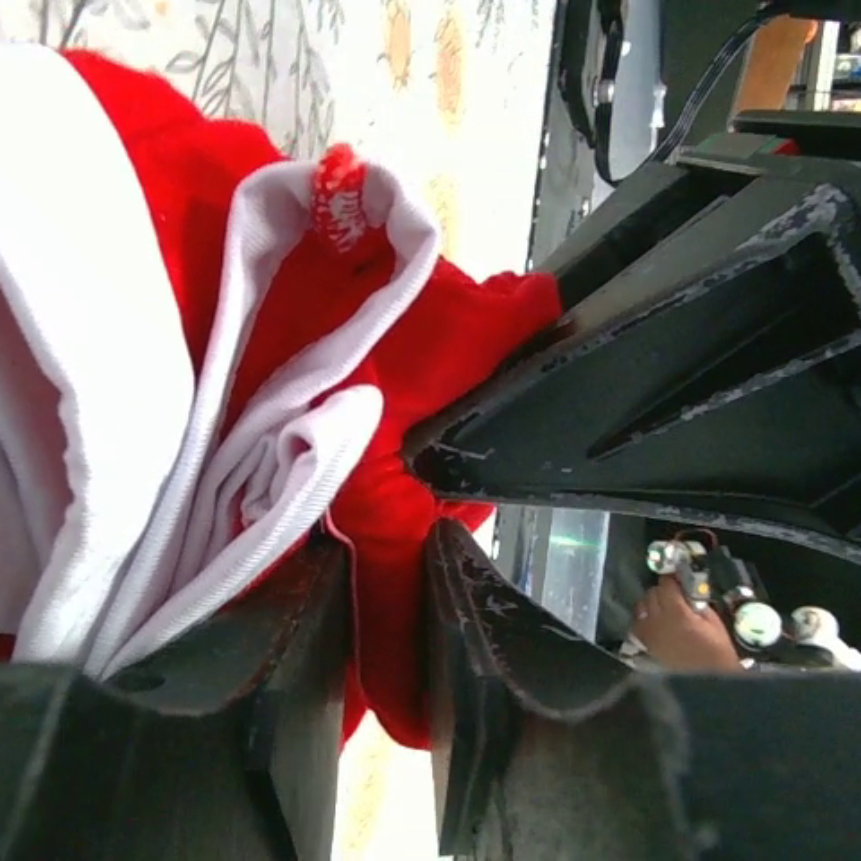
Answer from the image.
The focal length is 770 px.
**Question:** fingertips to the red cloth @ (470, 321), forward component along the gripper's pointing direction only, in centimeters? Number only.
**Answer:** 1.5

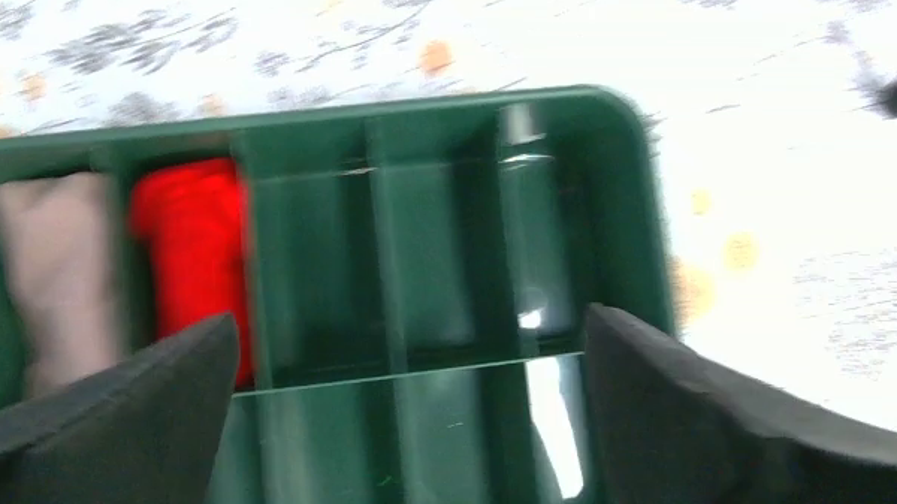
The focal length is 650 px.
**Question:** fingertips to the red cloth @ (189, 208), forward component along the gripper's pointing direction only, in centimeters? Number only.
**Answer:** 11.9

